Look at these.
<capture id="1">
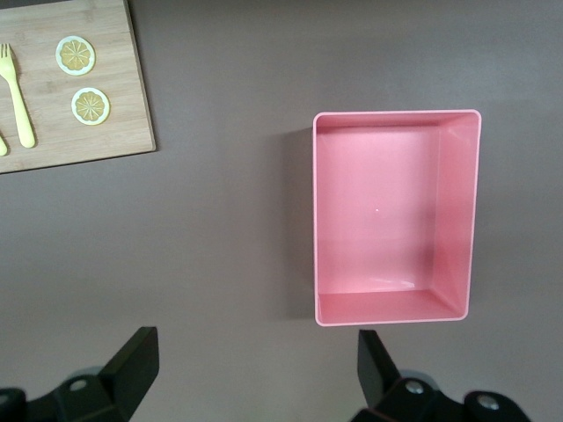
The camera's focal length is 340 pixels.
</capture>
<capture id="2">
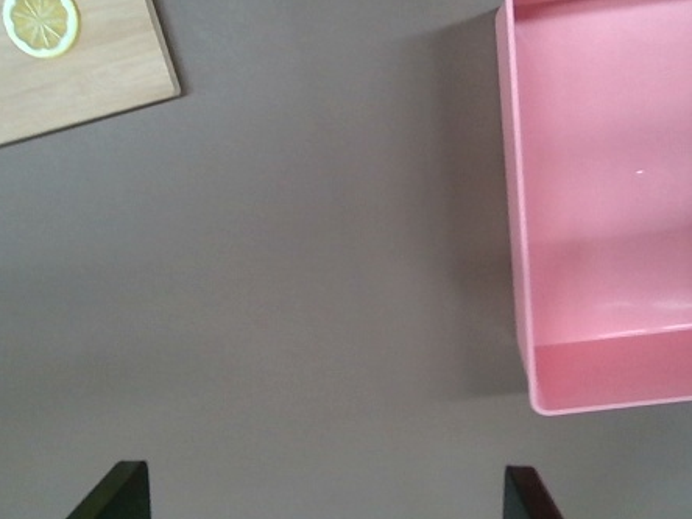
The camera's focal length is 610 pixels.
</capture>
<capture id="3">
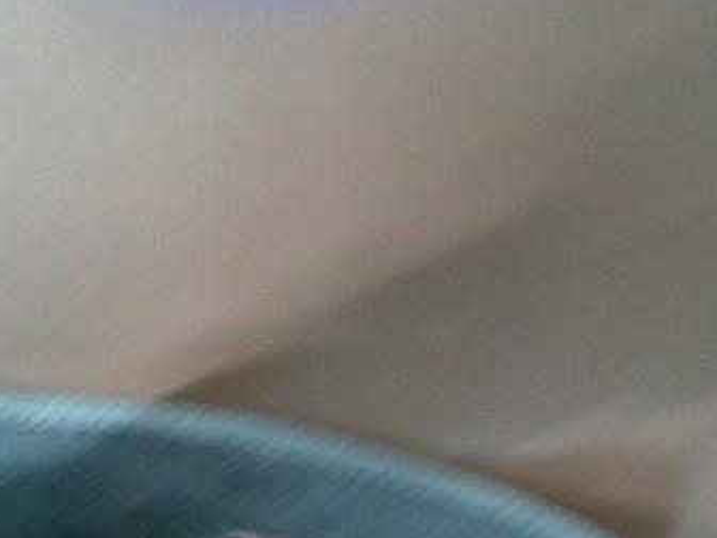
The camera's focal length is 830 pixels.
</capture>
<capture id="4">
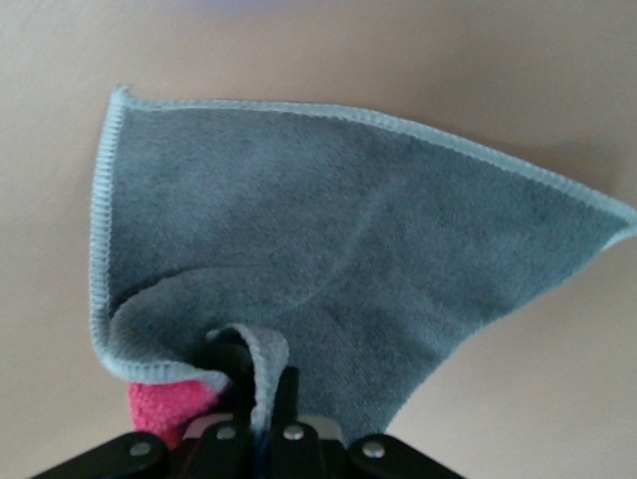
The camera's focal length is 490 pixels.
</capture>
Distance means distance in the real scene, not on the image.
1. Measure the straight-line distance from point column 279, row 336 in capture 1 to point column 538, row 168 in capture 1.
21.9 in
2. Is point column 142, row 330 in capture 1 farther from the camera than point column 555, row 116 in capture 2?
no
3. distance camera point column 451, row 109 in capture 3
6.7 in
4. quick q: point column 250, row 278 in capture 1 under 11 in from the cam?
no
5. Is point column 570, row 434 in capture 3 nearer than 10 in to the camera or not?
yes
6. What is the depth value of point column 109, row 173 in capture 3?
6.7 in
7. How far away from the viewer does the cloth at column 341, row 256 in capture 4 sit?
7.8 in
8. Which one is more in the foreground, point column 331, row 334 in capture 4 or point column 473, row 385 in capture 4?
point column 331, row 334 in capture 4
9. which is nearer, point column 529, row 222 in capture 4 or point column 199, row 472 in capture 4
point column 199, row 472 in capture 4
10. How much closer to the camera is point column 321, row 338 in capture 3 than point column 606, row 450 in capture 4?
6.1 in
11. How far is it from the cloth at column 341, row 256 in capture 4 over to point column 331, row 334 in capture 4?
1.3 in
